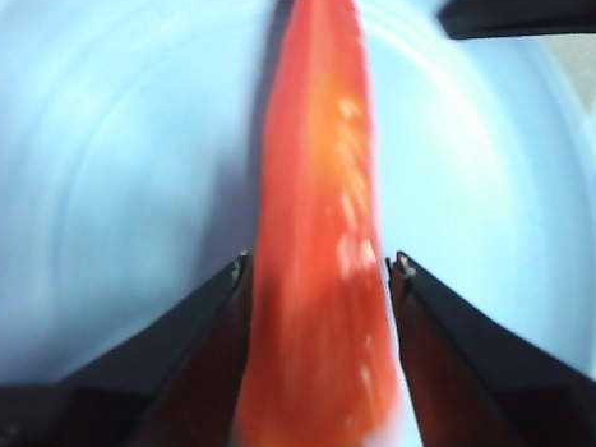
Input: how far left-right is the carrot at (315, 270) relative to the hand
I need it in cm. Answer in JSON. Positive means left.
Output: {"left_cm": 0.3}
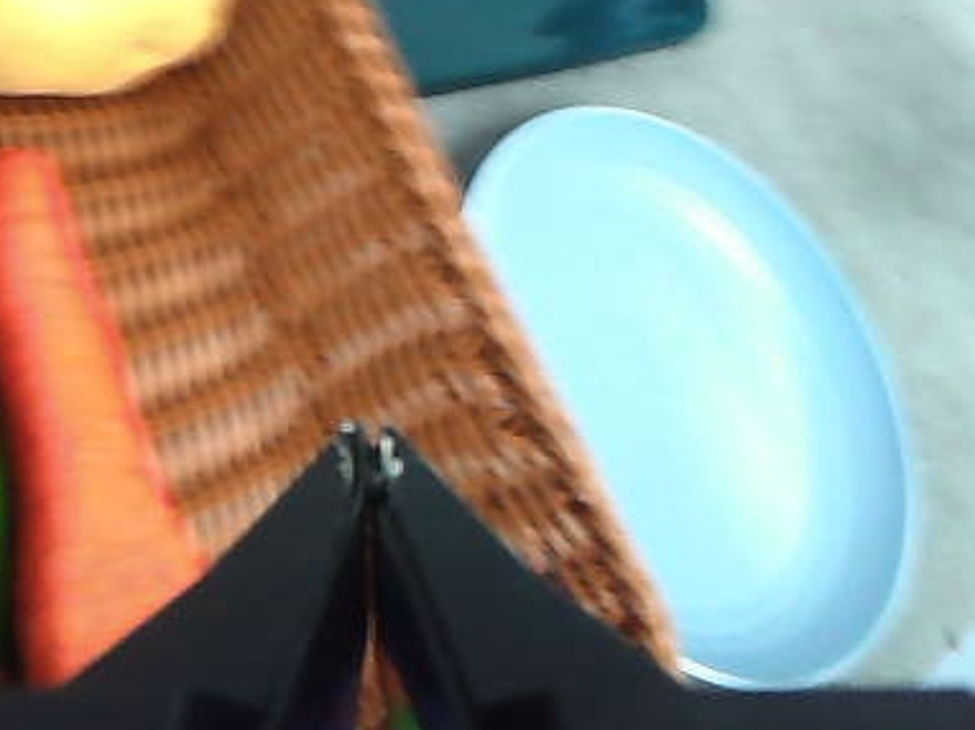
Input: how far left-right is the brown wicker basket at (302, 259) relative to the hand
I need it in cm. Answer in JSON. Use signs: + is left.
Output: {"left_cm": 1.9}
